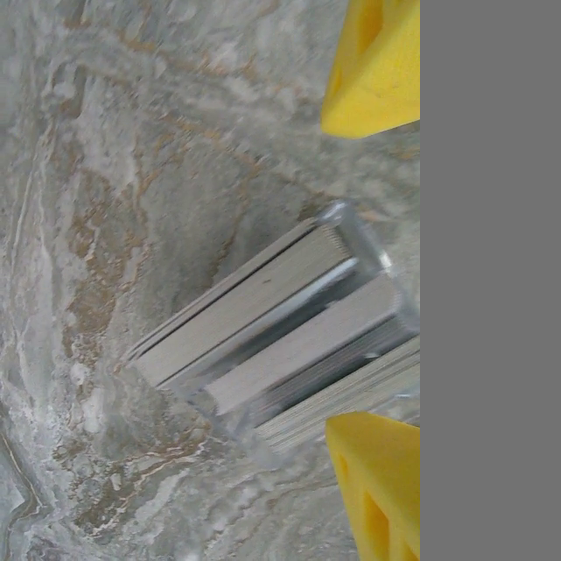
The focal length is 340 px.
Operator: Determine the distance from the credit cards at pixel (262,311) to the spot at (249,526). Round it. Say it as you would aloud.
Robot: Twenty-two centimetres
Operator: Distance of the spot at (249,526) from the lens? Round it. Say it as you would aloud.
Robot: Twenty-five centimetres
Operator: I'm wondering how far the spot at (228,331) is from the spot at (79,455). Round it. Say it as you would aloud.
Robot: Twenty centimetres
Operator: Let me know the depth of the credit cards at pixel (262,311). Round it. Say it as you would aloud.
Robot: Twelve centimetres
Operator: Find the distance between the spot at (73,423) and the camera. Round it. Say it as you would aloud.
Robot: Twenty-four centimetres
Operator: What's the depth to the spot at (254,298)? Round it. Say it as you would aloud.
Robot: Twelve centimetres
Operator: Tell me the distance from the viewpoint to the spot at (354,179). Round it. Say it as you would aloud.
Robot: Seventeen centimetres
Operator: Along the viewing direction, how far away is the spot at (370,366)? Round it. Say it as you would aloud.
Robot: Thirteen centimetres
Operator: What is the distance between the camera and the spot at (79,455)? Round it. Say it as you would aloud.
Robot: Twenty-five centimetres
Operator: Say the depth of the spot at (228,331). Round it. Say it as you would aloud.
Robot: Twelve centimetres
